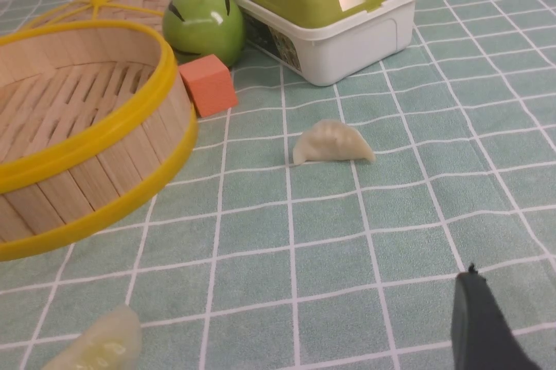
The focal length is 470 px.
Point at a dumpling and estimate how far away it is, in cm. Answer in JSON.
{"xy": [332, 142], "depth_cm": 33.4}
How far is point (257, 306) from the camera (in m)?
0.259
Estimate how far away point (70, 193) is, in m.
0.292
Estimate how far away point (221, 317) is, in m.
0.256
